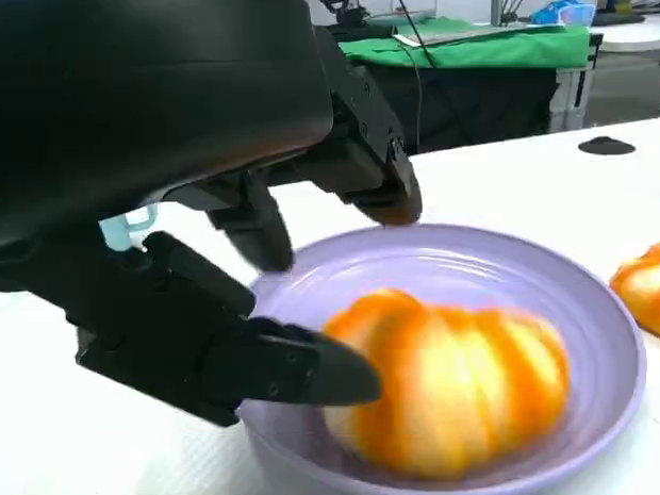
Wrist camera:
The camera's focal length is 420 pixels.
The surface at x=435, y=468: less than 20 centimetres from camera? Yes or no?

Yes

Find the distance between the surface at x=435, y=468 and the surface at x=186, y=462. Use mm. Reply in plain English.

Between the surface at x=435, y=468 and the surface at x=186, y=462, the distance is 108 millimetres.

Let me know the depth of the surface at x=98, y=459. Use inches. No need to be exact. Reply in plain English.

The distance from the camera to the surface at x=98, y=459 is 7 inches.

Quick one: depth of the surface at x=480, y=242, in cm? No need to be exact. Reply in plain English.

The surface at x=480, y=242 lies at roughly 28 centimetres from the camera.

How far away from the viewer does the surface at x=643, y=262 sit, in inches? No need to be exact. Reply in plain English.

In this image, the depth of the surface at x=643, y=262 is roughly 9 inches.

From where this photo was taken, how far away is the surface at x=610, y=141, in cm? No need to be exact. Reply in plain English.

From the lens, the surface at x=610, y=141 is about 50 centimetres away.

